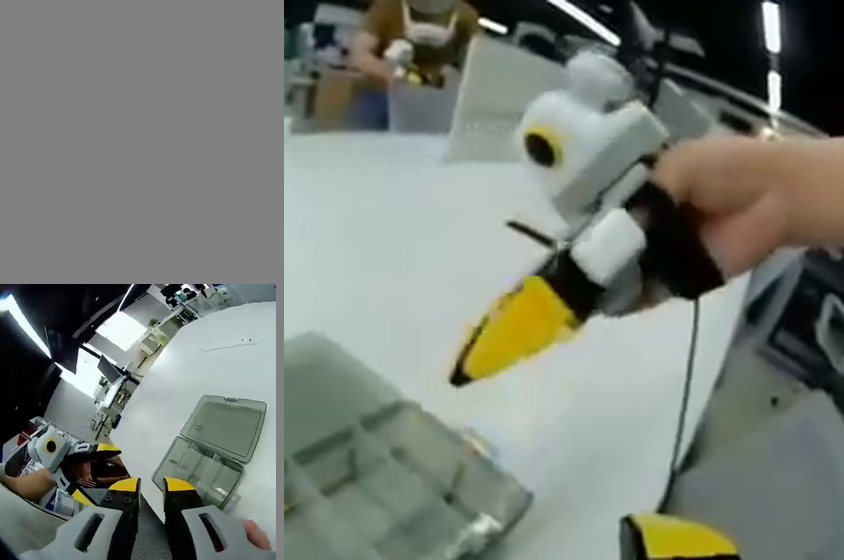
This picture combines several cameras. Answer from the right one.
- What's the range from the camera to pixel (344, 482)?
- 0.259 meters.
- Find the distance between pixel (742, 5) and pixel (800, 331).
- 3.324 meters.
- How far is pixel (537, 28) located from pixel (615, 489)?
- 5.152 meters.
